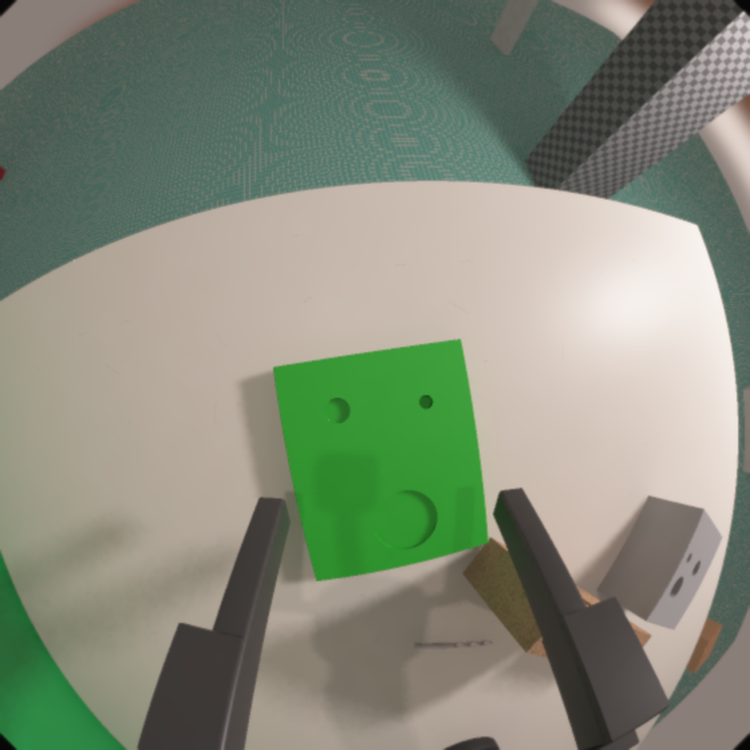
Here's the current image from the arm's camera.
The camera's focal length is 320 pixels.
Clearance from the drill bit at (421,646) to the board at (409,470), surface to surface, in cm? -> 9.4
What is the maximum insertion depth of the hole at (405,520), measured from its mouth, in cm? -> 0.3
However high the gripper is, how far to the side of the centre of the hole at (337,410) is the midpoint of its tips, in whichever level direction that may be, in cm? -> 5.2
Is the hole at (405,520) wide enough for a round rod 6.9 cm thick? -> Nope
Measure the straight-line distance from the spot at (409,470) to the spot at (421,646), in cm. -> 16.8
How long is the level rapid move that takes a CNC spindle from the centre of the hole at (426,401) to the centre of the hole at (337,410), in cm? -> 5.8
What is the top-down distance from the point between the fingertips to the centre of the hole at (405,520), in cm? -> 3.6
